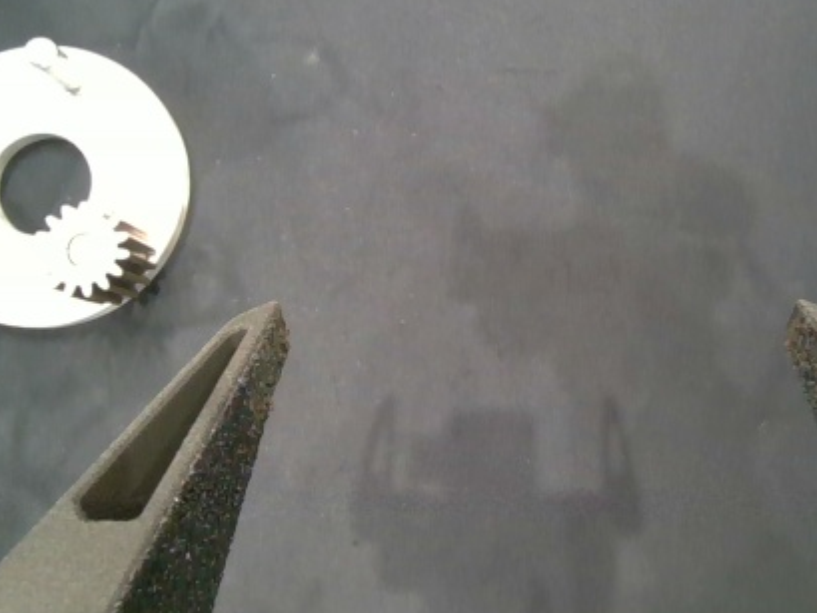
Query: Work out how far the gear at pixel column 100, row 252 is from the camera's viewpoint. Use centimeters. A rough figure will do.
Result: Roughly 29 cm
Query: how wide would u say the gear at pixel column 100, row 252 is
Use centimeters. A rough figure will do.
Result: Roughly 5 cm
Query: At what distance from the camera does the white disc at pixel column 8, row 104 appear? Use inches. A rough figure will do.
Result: Roughly 12 in
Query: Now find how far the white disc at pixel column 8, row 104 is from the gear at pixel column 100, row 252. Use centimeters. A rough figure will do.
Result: Roughly 10 cm
